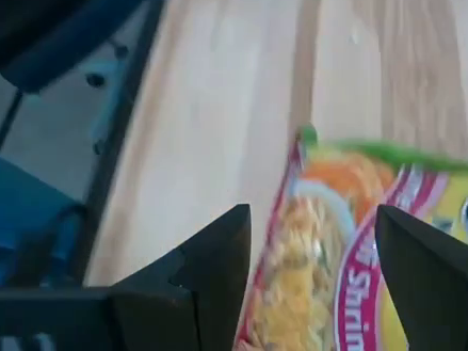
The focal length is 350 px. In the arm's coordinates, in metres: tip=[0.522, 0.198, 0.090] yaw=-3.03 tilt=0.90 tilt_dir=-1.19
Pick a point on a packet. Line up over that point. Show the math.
Packet: at (319, 306)
Going straight down, the gripper lands at: (342, 254)
Offset right in the picture ≈ -0.012 m
Offset up in the picture ≈ -0.020 m
Picture right, in the arm's axes = (cos(yaw), sin(yaw)) = (cos(-3.03), sin(-3.03)) = (-0.994, -0.111)
Picture up, in the arm's axes = (-sin(yaw), cos(yaw)) = (0.111, -0.994)
Move = offset right × picture right + offset up × picture up = -0.012 × (-0.994, -0.111) + (-0.020) × (0.111, -0.994) = (0.010, 0.021) m
Goal = tip + move = (0.522, 0.198) + (0.010, 0.021) = (0.532, 0.219) m
Length of the move = √(0.010² + 0.021²) = 0.023 m
Lined up already (within 0.02 m)? 0.023 ≥ 0.02, so no
